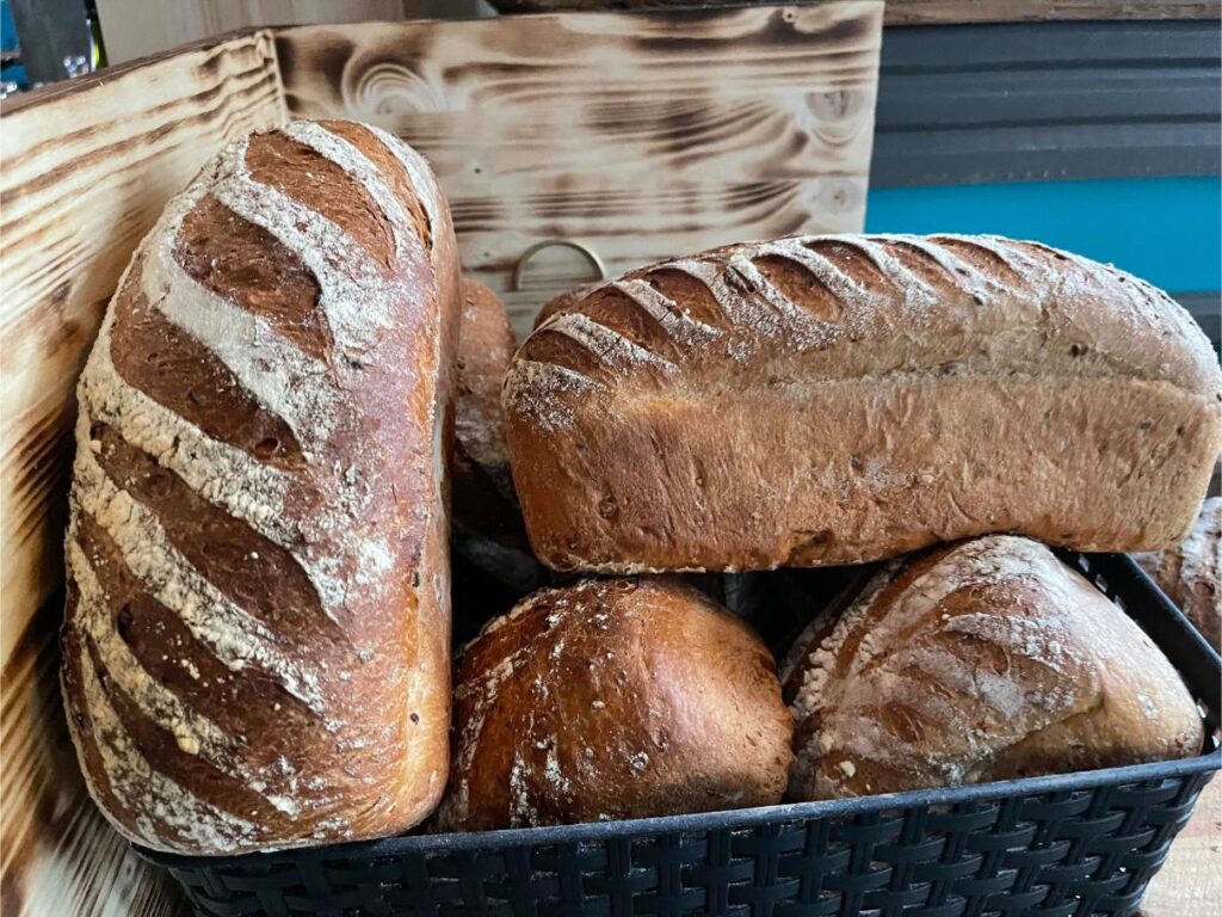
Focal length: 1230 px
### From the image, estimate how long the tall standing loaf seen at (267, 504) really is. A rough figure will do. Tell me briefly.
Looks like 0.24 meters.

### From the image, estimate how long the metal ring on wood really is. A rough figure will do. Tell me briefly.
Looks like 0.05 meters.

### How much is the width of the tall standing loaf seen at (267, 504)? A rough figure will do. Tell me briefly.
Best guess: 0.12 meters.

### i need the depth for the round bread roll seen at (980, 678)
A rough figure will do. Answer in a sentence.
I'd estimate 0.44 meters.

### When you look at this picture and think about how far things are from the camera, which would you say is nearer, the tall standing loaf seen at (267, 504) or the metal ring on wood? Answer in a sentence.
It's the tall standing loaf.

